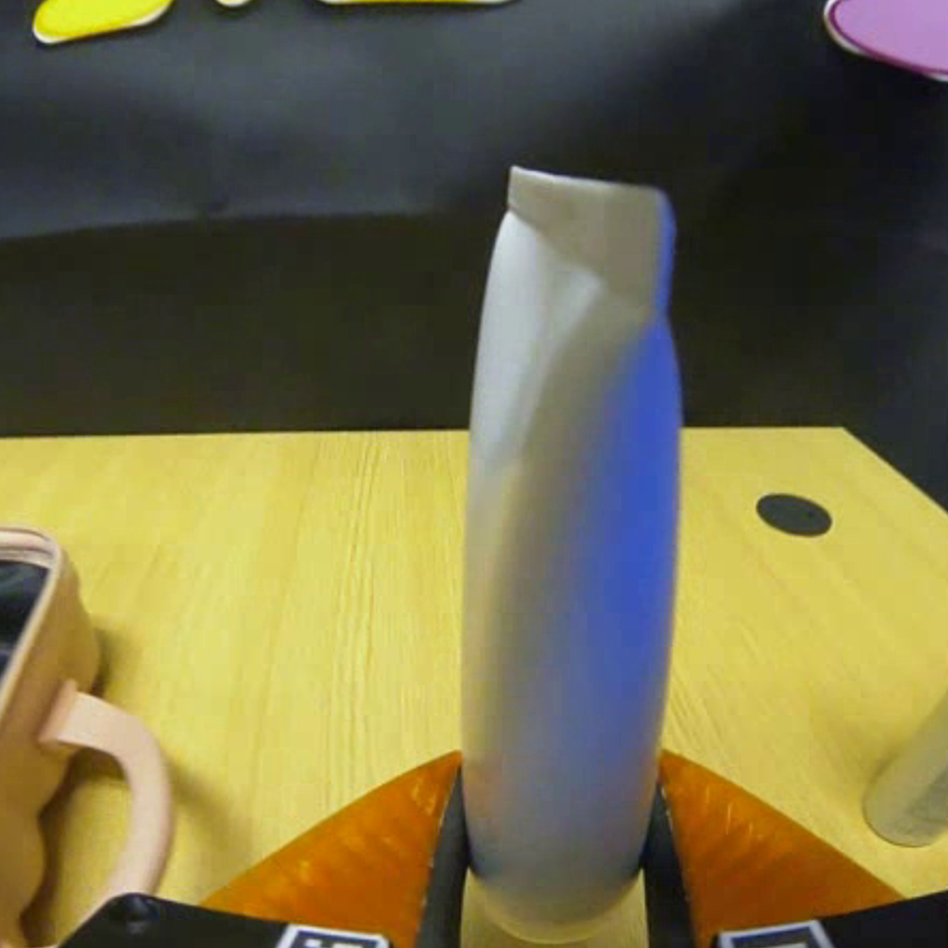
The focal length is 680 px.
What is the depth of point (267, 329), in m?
0.403
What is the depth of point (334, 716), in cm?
24.6
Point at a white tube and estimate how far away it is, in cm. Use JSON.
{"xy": [575, 445], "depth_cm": 8.1}
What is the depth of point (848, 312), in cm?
49.3
